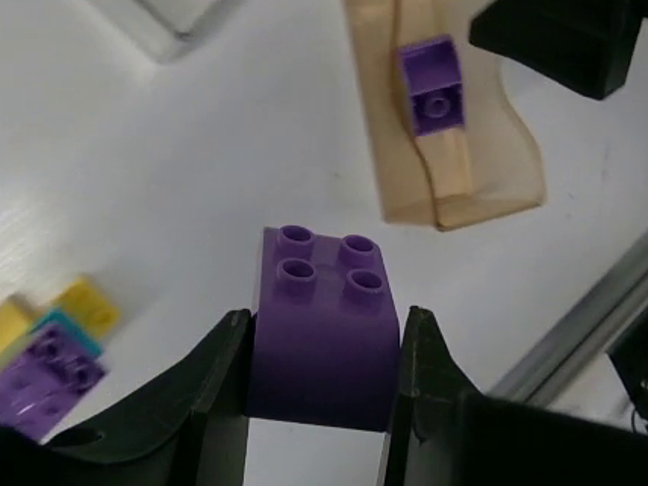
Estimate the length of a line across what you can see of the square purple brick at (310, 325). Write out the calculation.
Actual span ≈ 3.1 cm
Edge pixels: (257, 320), (398, 334)
Span in the image = √((398 - 257)² + (334 - 320)²) = 142 px
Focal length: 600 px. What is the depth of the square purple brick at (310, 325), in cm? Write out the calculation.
Depth = focal length · actual span / span in the image = 600 · 3.1 / 142 = 13.1 cm
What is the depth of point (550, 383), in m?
0.447
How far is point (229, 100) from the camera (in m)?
0.340
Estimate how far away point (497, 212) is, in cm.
34.0
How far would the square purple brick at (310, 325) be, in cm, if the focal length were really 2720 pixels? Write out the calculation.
Depth = focal length · actual span / span in the image = 2720 · 3.1 / 142 = 59.4 cm
